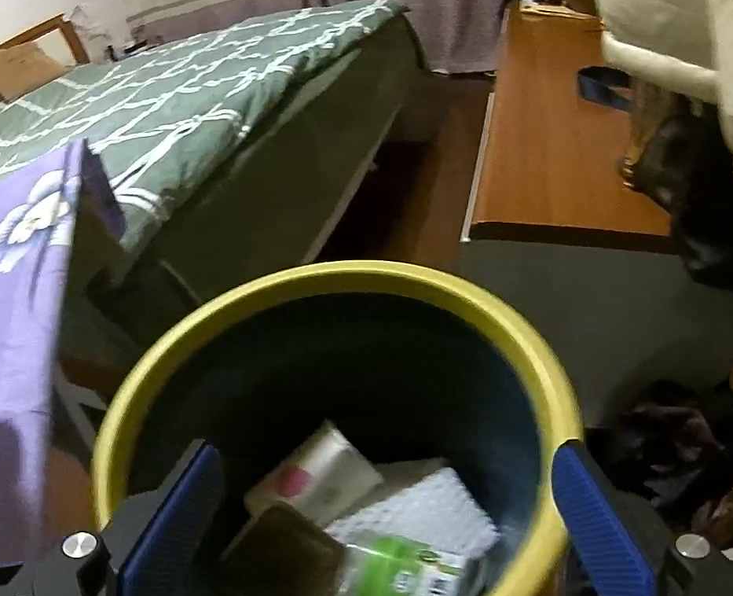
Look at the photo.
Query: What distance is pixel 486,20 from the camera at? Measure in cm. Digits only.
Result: 227.8
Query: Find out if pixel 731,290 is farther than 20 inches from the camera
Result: No.
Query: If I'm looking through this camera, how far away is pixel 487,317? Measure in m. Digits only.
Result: 0.238
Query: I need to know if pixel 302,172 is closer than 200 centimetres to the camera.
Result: Yes.
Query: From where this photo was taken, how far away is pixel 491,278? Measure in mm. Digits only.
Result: 544
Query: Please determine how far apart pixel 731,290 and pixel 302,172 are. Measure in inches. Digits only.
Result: 36.3
